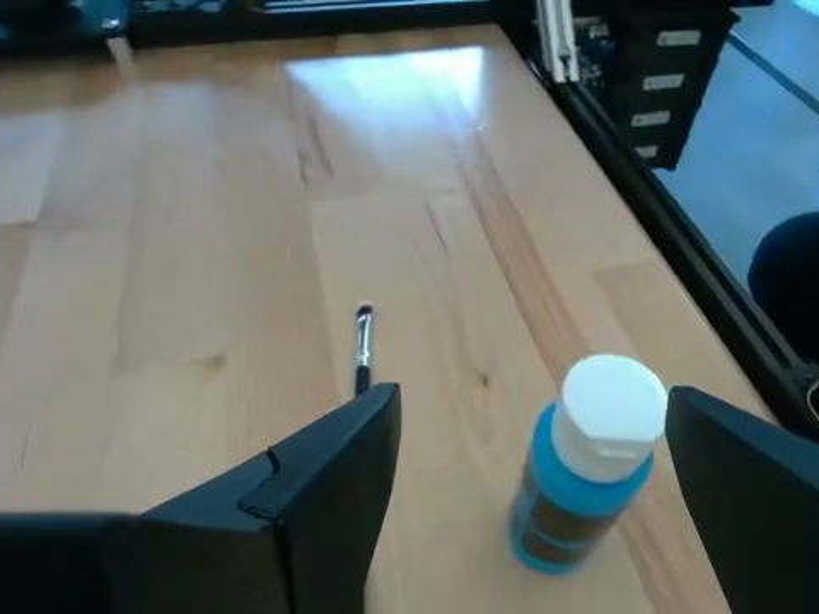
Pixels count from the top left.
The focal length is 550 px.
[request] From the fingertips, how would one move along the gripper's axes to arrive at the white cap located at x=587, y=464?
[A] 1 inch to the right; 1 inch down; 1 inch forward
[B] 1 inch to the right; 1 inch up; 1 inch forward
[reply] A
